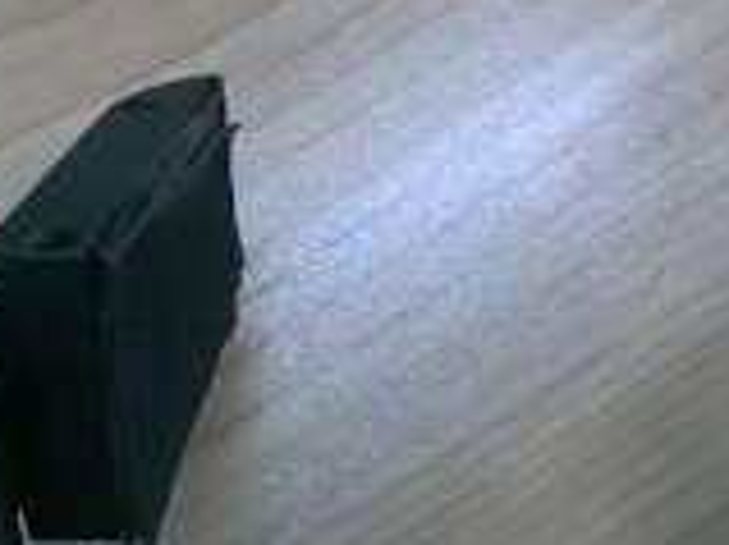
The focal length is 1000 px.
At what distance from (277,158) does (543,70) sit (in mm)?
39

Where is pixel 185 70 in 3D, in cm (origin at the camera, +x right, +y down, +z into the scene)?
(-2.3, -2.7, 13.1)

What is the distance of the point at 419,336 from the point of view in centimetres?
12.2

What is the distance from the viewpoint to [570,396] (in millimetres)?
121

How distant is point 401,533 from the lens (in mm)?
115

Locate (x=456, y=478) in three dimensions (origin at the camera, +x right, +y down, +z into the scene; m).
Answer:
(0.011, 0.023, 0.117)

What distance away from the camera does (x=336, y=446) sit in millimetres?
118

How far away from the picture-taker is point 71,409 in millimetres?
76

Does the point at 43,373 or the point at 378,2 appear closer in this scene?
the point at 43,373

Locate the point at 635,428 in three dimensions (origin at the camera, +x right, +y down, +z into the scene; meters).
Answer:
(0.033, 0.019, 0.120)

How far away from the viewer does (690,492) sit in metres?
0.118

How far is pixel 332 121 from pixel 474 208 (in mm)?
22

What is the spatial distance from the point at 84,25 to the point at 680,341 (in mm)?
88

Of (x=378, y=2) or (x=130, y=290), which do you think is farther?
(x=378, y=2)

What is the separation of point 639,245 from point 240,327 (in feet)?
0.169

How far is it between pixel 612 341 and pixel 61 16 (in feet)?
0.272

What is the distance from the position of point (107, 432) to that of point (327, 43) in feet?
0.239

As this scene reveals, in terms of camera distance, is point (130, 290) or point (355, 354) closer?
point (130, 290)

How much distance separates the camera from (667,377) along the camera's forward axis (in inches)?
4.81

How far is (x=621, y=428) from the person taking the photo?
0.393ft

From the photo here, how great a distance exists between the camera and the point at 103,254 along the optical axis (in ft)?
0.241
